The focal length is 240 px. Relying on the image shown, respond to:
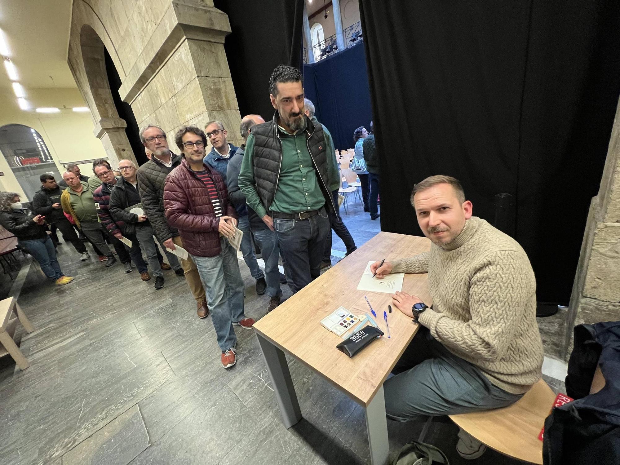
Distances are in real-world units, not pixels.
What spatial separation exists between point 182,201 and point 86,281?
3692mm

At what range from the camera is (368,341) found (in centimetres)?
93

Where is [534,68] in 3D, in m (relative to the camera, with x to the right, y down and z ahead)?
(1.35, -0.99, 1.47)

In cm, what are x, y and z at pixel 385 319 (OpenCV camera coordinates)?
(32, 37, 104)

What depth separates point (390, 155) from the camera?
2221 mm

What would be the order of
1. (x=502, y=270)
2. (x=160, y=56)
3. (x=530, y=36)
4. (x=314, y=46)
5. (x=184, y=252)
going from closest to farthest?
(x=502, y=270) < (x=530, y=36) < (x=184, y=252) < (x=160, y=56) < (x=314, y=46)

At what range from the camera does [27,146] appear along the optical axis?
987 centimetres

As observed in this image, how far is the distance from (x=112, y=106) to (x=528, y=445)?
893cm

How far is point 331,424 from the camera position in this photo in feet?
4.49

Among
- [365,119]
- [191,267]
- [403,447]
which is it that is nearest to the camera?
[403,447]

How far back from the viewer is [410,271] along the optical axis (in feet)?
4.30

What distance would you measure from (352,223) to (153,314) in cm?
308

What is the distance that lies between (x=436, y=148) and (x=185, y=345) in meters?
2.70

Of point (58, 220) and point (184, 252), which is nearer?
point (184, 252)

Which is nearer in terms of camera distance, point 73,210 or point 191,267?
point 191,267

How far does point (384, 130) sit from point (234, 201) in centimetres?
145

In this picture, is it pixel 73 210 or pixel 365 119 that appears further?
pixel 365 119

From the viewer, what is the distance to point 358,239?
356cm

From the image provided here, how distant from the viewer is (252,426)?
1424mm

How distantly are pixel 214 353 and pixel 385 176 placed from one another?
216cm

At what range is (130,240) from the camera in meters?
3.31

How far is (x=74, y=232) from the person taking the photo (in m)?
4.75

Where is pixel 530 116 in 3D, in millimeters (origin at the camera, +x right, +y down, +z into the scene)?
(1404, -737, 1559)
